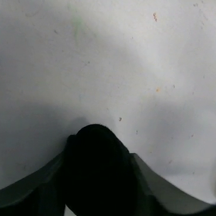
[request] Give me the fingertip distance to the black sock located at (96, 187). Give it in centimeters. Round it.
[reply] 3 cm
